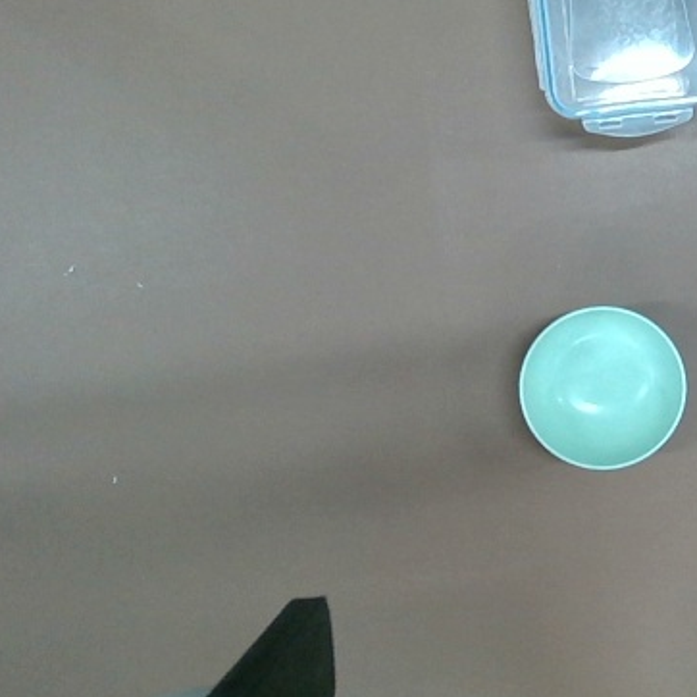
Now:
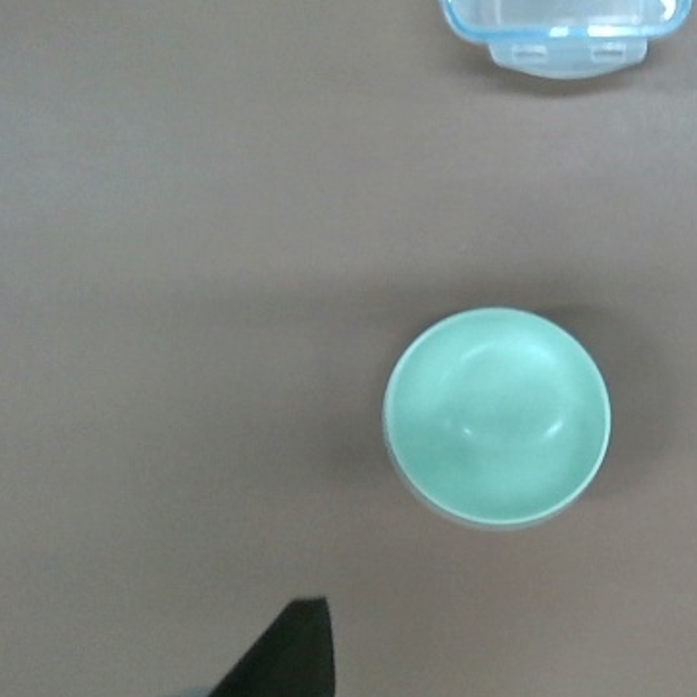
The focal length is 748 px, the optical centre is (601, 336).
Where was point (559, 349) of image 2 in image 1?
[642, 333]
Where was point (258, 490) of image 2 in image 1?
[416, 464]
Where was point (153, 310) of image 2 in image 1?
[331, 333]
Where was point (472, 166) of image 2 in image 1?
[565, 204]
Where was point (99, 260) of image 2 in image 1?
[289, 299]
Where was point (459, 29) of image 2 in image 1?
[559, 110]
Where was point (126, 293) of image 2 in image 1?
[310, 322]
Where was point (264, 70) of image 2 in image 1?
[408, 148]
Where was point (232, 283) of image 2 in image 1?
[390, 307]
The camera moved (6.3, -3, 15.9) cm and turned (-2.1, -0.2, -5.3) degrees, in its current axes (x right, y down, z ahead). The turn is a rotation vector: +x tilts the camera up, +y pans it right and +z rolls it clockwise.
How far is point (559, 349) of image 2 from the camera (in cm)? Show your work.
Same point in image 1: (642, 333)
Lens distortion: small
With the camera's turn undone = (642, 333) rotated by (2.1, 0.2, 5.3) degrees = (646, 310)
Disparity in x = 646 − 559 = 87 px
Pixels from centre = 646 − 601 = 45 px
Depth = (focal length × move right − pixels from centre × move ahead) ÷ disparity = (748 × 6.3 − 45 × 15.9) ÷ 87 = (4712.4 − 715.5) ÷ 87 = 3996.9 ÷ 87 = 45.9 cm
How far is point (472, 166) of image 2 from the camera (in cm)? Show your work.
Same point in image 1: (565, 204)
Lens distortion: small
With the camera's turn undone = (565, 204) rotated by (2.1, 0.2, 5.3) degrees = (581, 173)
Disparity in x = 581 − 472 = 109 px
Pixels from centre = 581 − 601 = -20 px
Depth = (focal length × move right − pixels from centre × move ahead) ÷ disparity = (748 × 6.3 − (-20) × 15.9) ÷ 109 = (4712.4 − (-318)) ÷ 109 = 5030.4 ÷ 109 = 46.2 cm
